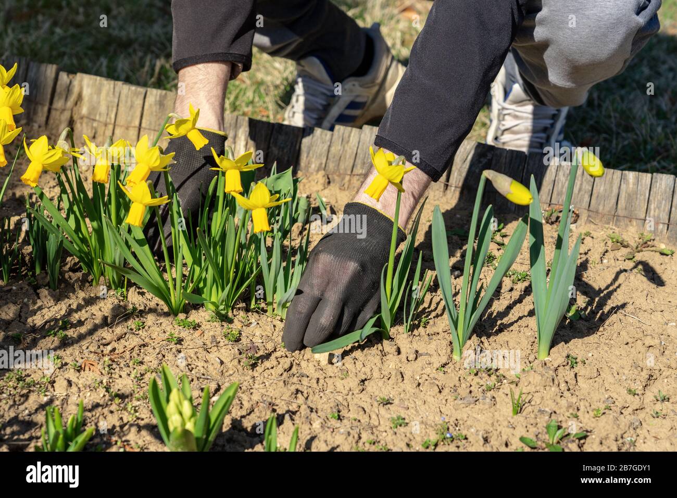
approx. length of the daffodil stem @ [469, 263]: 0.148 m
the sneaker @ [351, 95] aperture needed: 0.108 m
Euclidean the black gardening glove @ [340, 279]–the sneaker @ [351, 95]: 0.478 m
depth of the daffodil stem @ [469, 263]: 0.803 m
